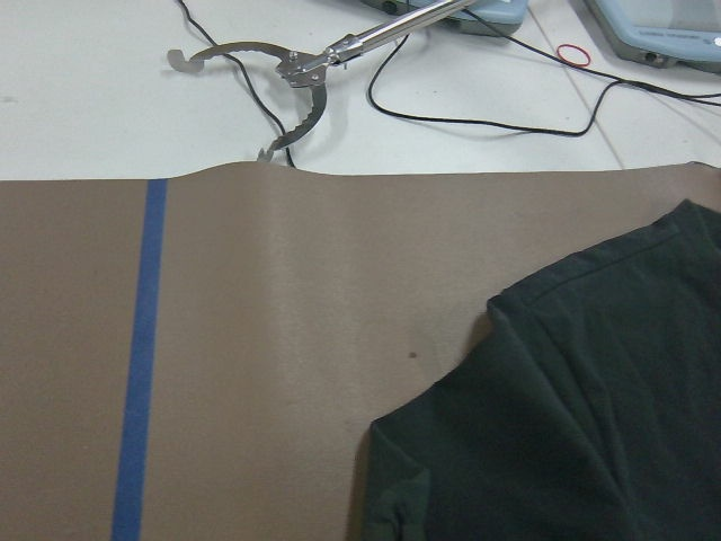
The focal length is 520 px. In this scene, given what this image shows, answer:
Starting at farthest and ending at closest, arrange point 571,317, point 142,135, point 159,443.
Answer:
point 142,135 > point 571,317 > point 159,443

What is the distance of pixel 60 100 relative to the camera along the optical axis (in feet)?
1.513

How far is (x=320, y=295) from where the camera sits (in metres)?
0.257

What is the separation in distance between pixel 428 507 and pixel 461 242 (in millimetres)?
140

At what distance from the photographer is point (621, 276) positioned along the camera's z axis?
0.943 ft

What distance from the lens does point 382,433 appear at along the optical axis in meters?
0.223

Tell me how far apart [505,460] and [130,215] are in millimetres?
215

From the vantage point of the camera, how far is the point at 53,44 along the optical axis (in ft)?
1.651

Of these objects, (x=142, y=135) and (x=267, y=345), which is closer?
(x=267, y=345)

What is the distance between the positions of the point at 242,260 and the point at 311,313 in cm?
4.5

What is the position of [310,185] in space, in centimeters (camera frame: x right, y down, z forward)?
(-2.9, -5.0, 29.5)

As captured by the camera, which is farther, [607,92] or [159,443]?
[607,92]

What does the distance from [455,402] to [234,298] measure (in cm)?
11.3

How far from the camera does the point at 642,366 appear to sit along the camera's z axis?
0.257 metres

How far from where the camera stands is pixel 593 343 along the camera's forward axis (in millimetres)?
259

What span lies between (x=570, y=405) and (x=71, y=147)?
42.1 centimetres

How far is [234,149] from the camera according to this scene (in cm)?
45.7

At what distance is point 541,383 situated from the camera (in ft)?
0.743

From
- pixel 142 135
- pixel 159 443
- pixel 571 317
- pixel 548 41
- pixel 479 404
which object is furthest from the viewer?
pixel 548 41

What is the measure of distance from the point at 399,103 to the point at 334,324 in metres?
0.340

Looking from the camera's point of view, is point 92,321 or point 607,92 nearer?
point 92,321

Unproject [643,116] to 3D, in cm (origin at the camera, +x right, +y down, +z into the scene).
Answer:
(30.8, -17.1, 57.0)

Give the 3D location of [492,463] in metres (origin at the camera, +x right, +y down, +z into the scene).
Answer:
(0.055, 0.079, 0.219)
